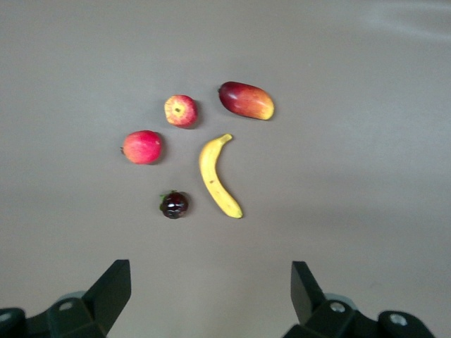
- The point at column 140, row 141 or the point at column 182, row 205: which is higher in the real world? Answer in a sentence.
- The point at column 140, row 141 is higher.
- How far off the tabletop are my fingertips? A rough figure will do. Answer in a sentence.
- The drop is 47 centimetres.
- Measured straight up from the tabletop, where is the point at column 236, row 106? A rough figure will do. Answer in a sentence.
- It's 5 centimetres up.
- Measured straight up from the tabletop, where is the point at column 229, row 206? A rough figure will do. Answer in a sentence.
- Its height is 3 centimetres.
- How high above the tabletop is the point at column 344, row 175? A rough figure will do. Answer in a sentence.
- It's 0 centimetres up.
